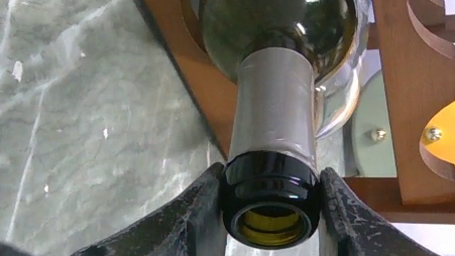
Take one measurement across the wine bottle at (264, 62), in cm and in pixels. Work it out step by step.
True size ≈ 5.2 cm
Edges: (219, 67), (347, 53)
Apparent size = √((347 − 219)² + (67 − 53)²) = 129 px
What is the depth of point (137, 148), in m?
0.22
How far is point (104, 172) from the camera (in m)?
0.19
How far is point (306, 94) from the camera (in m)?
0.15
